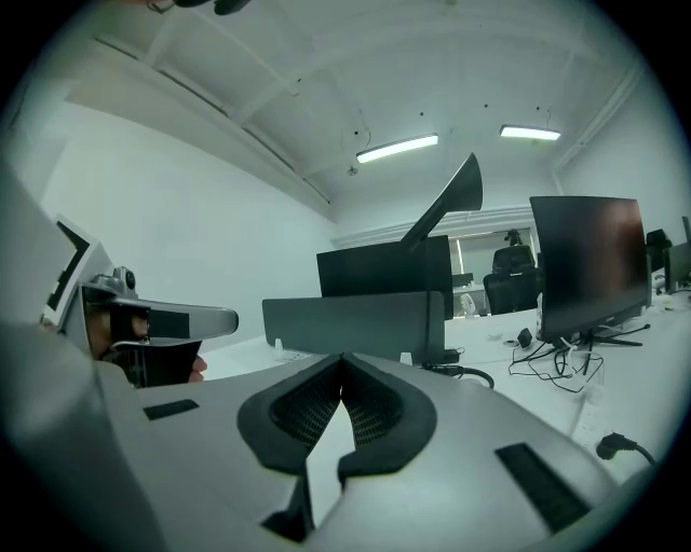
Query: Report the depth value at the point at (407,295). Measure in m.
Result: About 0.49 metres.
Query: Report the depth value at the point at (424,205). Measure in m.
Result: About 2.98 metres.
Query: Report the depth value at the point at (224,165). Measure in m.
Result: About 1.40 metres.
Query: Report the depth value at the point at (294,254). Measure in m.
Result: About 2.40 metres.
Query: Report the depth value at the point at (227,268). Measure in m.
Result: About 1.41 metres.
Query: Report the depth value at the point at (376,260). Measure in m.
Result: About 0.70 metres.
